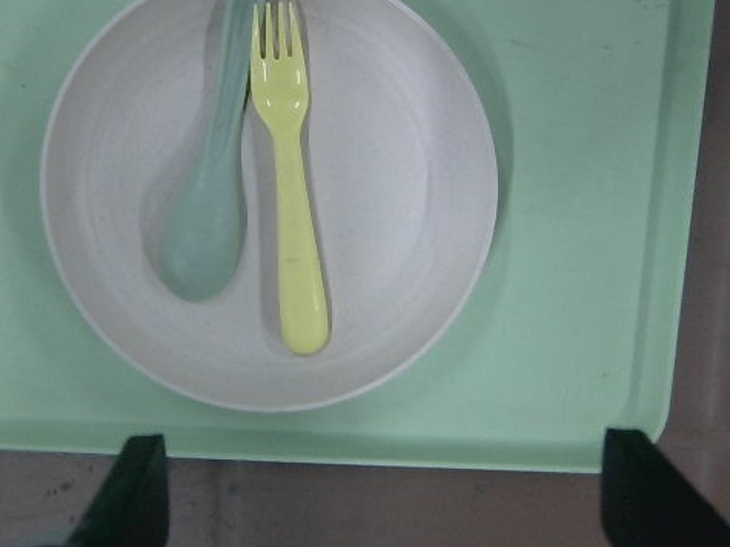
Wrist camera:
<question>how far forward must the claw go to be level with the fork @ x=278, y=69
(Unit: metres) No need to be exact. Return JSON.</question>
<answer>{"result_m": 0.17}</answer>
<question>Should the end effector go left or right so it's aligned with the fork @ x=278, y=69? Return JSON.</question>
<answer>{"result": "left"}</answer>
